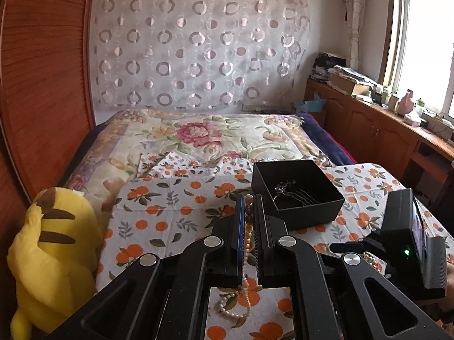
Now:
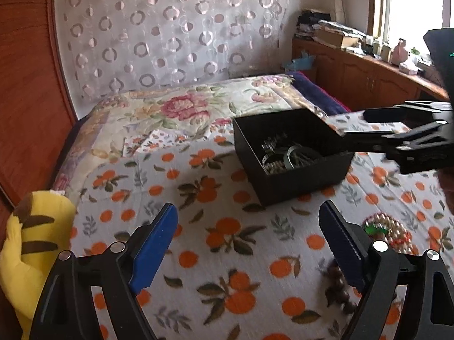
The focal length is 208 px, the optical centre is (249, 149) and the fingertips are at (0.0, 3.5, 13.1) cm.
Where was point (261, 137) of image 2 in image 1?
[275, 181]
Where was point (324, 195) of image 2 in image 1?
[316, 230]
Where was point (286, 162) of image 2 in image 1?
[292, 203]
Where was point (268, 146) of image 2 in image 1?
[279, 189]
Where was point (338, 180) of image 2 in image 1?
[329, 220]
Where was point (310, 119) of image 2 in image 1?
[314, 171]
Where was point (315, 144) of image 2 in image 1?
[316, 191]
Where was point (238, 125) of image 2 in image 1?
[258, 169]
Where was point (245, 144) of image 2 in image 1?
[263, 185]
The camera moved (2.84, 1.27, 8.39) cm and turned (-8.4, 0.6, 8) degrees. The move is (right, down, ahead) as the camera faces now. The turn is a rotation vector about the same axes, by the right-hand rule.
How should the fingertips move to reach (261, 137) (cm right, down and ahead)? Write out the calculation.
Match in image 1: (275, 181)
Lens distortion: too large to triangulate
Estimated depth: about 32.6 cm
Right of the camera = (x - centre x) * depth / focal length = (261 - 249) * 32.6 / 208 = 1.9 cm
Down from the camera = (y - centre y) * depth / focal length = (137 - 149) * 32.6 / 208 = -1.9 cm
Offset = (right, down, depth) - fingertips = (1.9, -1.9, 32.6) - (0.0, 3.5, 13.1) = (1.9, -5.4, 19.5) cm
Between the fingers? no
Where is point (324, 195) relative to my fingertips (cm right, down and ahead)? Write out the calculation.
Match in image 1: (316, 230)
Lens distortion: too large to triangulate
Estimated depth: about 25.3 cm
Right of the camera: about 9.8 cm
Down from the camera: about 6.0 cm
Offset = (right, down, depth) - fingertips = (9.8, 6.0, 25.3) - (0.0, 3.5, 13.1) = (9.8, 2.5, 12.2) cm
Between the fingers? no
